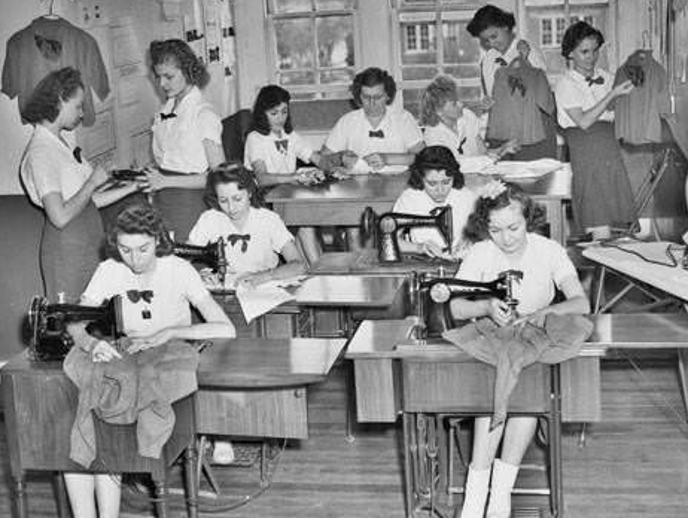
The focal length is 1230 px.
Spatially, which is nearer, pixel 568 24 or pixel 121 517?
pixel 121 517

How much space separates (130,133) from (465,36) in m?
2.83

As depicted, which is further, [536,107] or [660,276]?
[536,107]

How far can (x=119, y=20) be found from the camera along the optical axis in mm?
6214

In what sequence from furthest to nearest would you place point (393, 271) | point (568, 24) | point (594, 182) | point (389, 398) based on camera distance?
point (568, 24) > point (594, 182) > point (393, 271) > point (389, 398)

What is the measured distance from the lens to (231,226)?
183 inches

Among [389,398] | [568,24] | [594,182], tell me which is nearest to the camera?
[389,398]

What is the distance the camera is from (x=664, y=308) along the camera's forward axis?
535 centimetres

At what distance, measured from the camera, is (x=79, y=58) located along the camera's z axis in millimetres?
5616

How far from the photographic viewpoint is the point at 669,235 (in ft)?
20.1

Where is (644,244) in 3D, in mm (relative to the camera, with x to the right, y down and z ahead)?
(1050, -50, 4297)

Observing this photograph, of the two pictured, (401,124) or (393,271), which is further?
(401,124)

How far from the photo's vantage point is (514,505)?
13.4ft

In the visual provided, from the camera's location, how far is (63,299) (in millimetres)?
3792

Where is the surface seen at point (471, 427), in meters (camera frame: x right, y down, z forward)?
(0.43, 0.57, 4.20)

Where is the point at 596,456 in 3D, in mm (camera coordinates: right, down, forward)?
(903, 705, 4426)

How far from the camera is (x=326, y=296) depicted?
4114mm

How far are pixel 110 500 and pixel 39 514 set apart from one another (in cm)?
65

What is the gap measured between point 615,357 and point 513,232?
5.54 ft

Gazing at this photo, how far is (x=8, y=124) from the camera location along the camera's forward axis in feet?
16.8

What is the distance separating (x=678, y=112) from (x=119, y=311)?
121 inches

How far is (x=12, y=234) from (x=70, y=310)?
6.47 feet

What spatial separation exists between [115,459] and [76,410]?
0.18 metres
